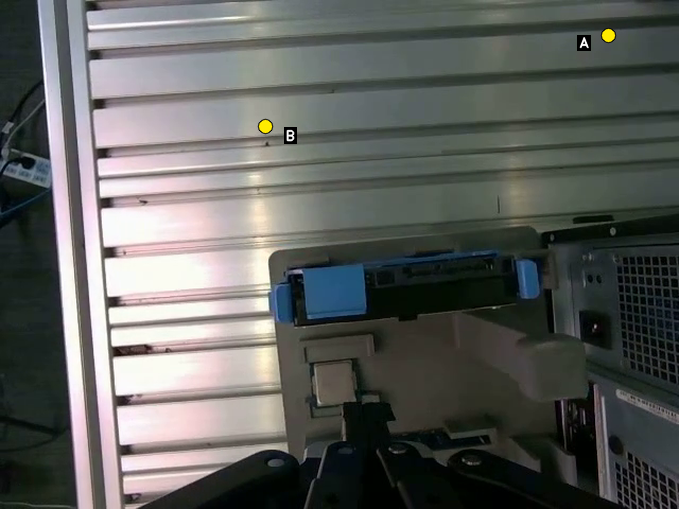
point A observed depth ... 34.7 cm
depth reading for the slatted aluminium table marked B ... 34.0 cm
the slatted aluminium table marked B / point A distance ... 29.5 cm
